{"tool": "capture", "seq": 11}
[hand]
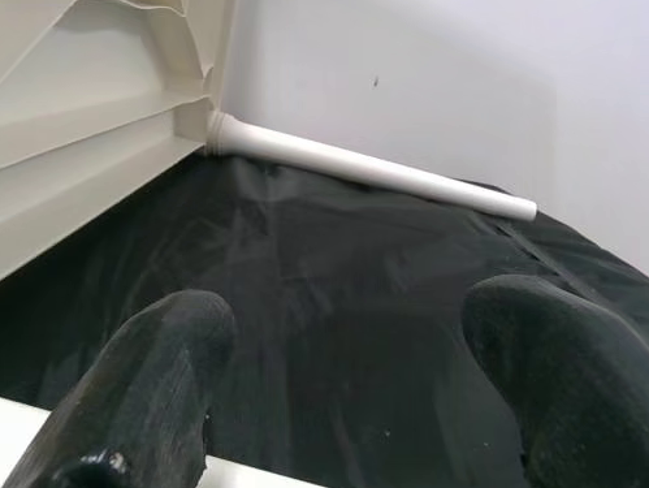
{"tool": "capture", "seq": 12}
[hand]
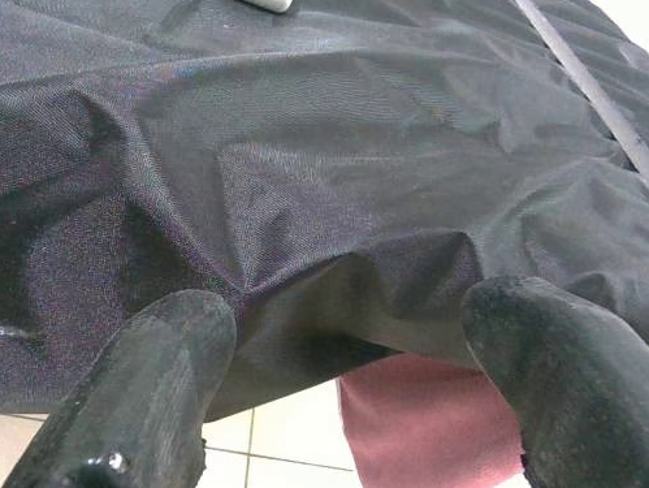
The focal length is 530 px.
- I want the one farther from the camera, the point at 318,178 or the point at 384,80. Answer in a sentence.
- For the point at 318,178 versus the point at 384,80, the deeper object is the point at 384,80.
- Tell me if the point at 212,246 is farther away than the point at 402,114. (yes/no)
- No.
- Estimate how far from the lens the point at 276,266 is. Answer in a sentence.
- As far as I can tell, the point at 276,266 is 130 mm from the camera.
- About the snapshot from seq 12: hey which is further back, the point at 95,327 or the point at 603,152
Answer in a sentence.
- Comparing the point at 95,327 with the point at 603,152, the object at greater depth is the point at 603,152.
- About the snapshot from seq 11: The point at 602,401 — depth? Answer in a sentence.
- In camera coordinates, the point at 602,401 has a depth of 65 mm.
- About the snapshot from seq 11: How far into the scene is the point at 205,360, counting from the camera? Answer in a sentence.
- The point at 205,360 has a depth from the camera of 83 mm.
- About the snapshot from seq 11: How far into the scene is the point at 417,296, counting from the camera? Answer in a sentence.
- The point at 417,296 lies at roughly 333 mm from the camera.
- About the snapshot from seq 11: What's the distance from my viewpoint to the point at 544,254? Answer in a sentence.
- In camera coordinates, the point at 544,254 has a depth of 505 mm.
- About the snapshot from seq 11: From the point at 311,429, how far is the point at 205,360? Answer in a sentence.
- Going straight from the point at 311,429 to the point at 205,360 covers 130 mm.
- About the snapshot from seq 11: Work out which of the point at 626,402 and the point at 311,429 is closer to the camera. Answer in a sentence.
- Of the point at 626,402 and the point at 311,429, nearest the camera position is the point at 626,402.
